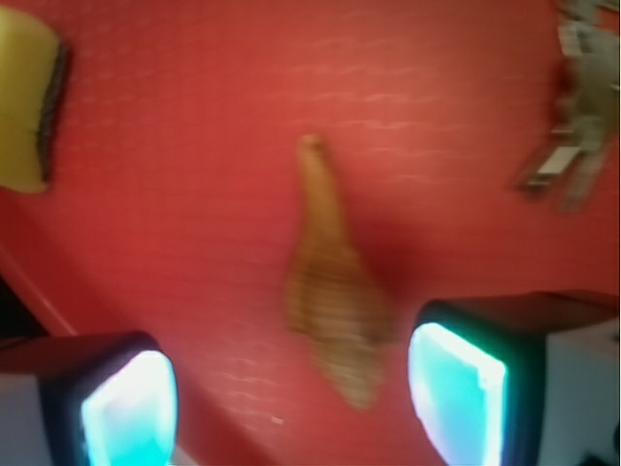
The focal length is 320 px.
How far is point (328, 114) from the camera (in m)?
0.10
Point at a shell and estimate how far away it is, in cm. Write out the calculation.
Location: (329, 291)
Endpoints: (285, 294), (362, 260)
Size in pixels = sqrt((362 - 285)**2 + (294 - 260)**2) = 84 px
Real size ~ 2.5 cm
Depth = focal length * real size / size in pixels = 320 * 2.5 / 84 = 9.5 cm
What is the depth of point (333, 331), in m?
0.09
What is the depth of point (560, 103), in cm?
9.0
